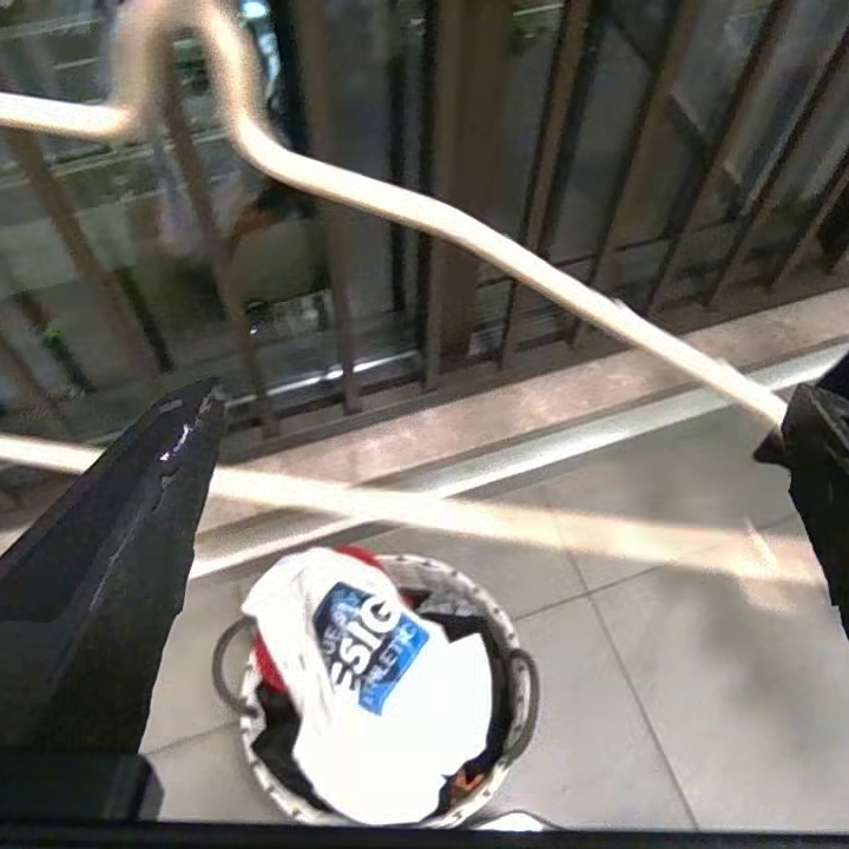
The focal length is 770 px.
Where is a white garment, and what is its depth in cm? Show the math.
Location: (387, 685)
Edge pixels: (255, 624), (466, 761)
Apparent span = √((466 − 255)² + (761 − 624)²) = 252 px
Actual span ≈ 32.9 cm
Distance = focal length × actual span / apparent span = 770 × 32.9 / 252 = 100.5 cm
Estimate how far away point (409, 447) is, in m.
1.260
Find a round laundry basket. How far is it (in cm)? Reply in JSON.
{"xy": [419, 573], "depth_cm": 113.3}
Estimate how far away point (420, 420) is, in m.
1.278
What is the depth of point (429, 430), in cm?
127.3
